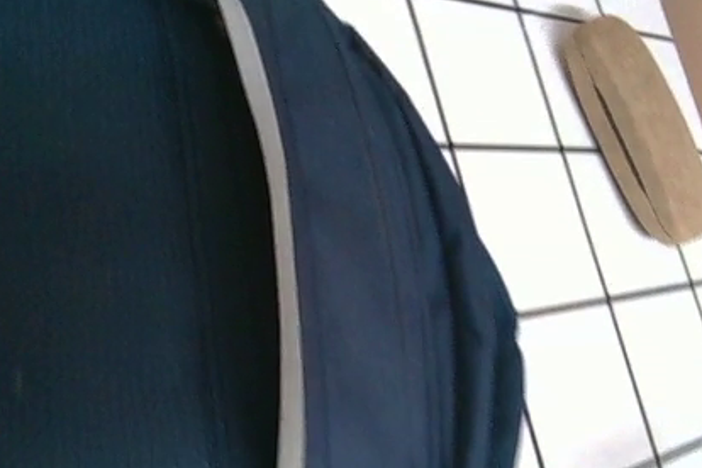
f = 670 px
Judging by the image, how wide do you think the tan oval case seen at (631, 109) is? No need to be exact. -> roughly 0.05 metres
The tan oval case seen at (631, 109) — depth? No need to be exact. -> It's roughly 0.42 metres from the lens.
